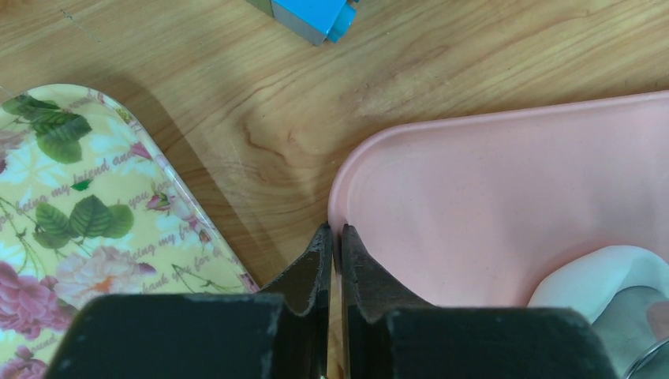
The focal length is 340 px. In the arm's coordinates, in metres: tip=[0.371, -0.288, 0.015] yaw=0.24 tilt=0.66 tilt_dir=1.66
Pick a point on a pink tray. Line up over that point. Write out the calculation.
Pink tray: at (481, 197)
Going straight down, the gripper lands at: (337, 232)
Gap right in the picture: about 0.066 m
Gap up in the picture: about 0.015 m
Picture right, in the arm's axes = (cos(yaw), sin(yaw)) = (cos(0.24), sin(0.24)) = (0.971, 0.238)
Picture up, in the arm's axes = (-sin(yaw), cos(yaw)) = (-0.238, 0.971)
Move = gap right * picture right + gap up * picture up = 0.066 * (0.971, 0.238) + 0.015 * (-0.238, 0.971) = (0.061, 0.030) m
Goal = tip + move = (0.371, -0.288) + (0.061, 0.030) = (0.432, -0.258) m
Length of the move = sqrt(0.061^2 + 0.030^2) = 0.068 m
Lined up before moving (within 0.02 m)? 0.068 >= 0.02, so no
